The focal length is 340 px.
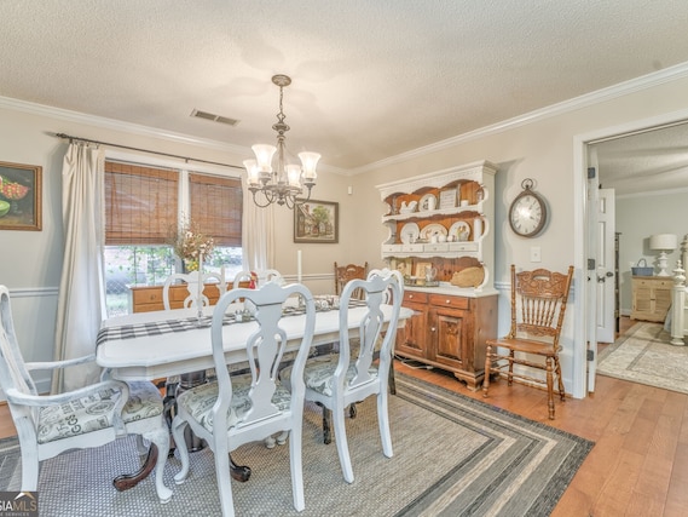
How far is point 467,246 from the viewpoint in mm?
3351

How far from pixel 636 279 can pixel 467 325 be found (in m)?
4.95

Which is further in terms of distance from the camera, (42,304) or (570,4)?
(42,304)

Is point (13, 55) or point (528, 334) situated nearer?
point (13, 55)

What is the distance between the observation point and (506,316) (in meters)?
3.31

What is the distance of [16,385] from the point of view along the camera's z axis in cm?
140

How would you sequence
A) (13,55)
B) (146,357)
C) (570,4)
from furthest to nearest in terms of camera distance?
(13,55), (570,4), (146,357)

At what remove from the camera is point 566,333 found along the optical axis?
2906mm

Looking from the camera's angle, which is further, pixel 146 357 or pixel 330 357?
pixel 330 357

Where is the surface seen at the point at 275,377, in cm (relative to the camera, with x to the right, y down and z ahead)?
(-32, 56, 159)

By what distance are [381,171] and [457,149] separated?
3.88 feet

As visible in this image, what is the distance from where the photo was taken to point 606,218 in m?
4.38

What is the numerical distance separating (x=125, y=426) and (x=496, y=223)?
332 cm

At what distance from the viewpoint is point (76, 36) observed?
2.03 meters

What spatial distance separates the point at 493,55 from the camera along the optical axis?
7.17ft

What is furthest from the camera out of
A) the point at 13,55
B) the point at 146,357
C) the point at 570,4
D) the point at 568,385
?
the point at 568,385

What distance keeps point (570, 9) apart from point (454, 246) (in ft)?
6.81

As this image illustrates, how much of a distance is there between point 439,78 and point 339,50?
0.81 metres

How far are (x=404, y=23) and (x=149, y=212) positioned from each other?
2.97m

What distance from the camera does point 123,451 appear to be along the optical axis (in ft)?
6.94

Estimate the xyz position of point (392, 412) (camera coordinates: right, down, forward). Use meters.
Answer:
(0.37, 1.17, 2.58)

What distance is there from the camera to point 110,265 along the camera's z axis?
340 cm

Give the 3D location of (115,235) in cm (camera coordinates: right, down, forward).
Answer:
(-223, -22, 334)
